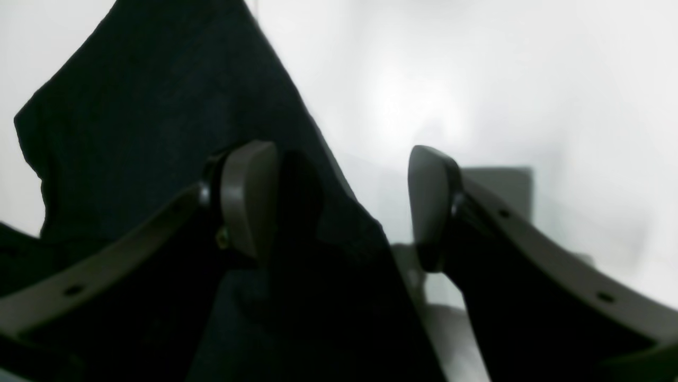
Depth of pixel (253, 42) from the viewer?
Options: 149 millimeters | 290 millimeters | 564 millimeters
149 millimeters
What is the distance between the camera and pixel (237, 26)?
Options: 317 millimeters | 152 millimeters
152 millimeters
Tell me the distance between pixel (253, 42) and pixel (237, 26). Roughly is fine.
14 millimeters
